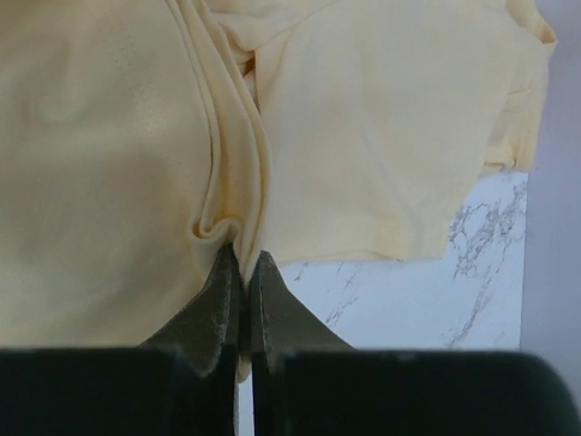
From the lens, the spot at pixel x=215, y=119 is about 15.6 centimeters away.
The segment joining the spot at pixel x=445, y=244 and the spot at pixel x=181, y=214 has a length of 24.1 centimeters.
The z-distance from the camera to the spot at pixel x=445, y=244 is 35.6 centimeters.
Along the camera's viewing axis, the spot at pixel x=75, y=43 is 14.3 centimeters out.
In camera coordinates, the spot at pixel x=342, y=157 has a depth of 25.1 centimeters.
